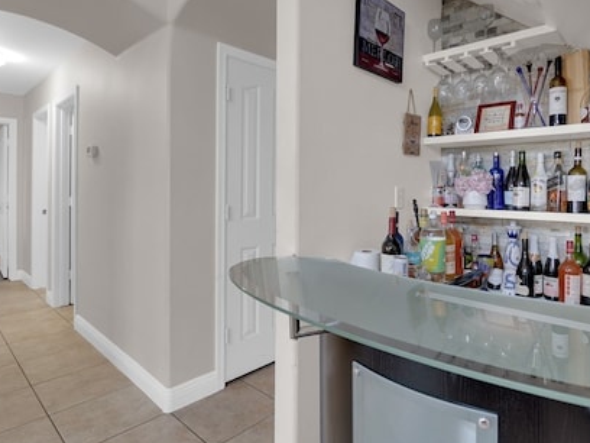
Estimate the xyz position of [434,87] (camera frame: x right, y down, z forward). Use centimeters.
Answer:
(77, -74, 195)

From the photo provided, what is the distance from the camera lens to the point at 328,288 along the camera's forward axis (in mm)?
968

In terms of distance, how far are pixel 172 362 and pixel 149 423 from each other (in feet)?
1.02

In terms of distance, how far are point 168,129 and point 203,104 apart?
0.27m

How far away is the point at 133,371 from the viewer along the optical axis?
2755 mm

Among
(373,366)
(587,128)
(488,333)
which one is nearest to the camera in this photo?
(488,333)

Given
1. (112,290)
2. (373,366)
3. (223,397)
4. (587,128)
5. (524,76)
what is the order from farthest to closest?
(112,290) → (223,397) → (524,76) → (587,128) → (373,366)

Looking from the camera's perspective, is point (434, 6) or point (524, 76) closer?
point (524, 76)

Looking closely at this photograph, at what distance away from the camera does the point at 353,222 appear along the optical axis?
1635 millimetres

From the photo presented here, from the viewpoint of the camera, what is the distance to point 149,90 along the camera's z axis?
2.41m

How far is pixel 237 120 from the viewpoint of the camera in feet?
8.26

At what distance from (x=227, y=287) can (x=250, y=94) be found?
4.17 feet

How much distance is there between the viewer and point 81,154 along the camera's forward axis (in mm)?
3395

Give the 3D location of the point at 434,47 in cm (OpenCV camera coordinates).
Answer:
(76, -95, 191)

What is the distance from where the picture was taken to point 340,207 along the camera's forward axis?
1584 millimetres

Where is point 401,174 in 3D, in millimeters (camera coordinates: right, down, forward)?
(537, -237, 1826)

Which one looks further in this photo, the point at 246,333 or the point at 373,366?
the point at 246,333

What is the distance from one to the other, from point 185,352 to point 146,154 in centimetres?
121

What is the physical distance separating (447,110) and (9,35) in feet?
12.1

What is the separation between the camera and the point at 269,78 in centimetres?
265

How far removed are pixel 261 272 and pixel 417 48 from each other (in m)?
1.44

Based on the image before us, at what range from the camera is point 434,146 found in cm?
197

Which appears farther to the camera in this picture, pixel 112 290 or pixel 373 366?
pixel 112 290
